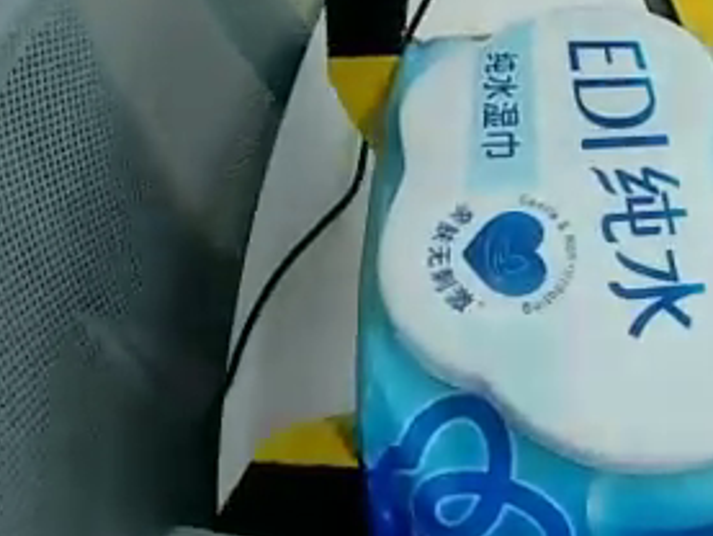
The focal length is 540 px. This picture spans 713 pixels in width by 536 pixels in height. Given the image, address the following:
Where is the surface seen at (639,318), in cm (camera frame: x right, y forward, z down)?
(4.2, 7.4, 0.9)

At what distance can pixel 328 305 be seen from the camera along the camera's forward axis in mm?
281

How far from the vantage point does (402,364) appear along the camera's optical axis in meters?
0.089

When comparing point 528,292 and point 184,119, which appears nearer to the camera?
point 528,292

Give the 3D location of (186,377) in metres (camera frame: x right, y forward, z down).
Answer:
(-0.095, 0.280, 0.059)

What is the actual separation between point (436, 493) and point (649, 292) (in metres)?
0.047

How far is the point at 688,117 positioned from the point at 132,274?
0.256 meters

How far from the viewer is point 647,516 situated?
0.068m

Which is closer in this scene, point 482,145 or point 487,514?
point 487,514

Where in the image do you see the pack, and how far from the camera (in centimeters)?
(570, 300), 7.9 centimeters

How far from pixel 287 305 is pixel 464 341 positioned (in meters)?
0.208

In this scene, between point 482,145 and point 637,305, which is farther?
point 482,145

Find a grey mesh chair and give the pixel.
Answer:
(57, 248)

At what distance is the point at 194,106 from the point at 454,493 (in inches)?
10.44

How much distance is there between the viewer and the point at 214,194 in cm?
30.3

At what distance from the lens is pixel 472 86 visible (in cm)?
11.1

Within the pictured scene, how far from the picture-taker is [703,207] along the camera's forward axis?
7.9 centimetres

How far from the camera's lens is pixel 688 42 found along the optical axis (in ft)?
0.329

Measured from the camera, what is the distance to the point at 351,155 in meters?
0.308
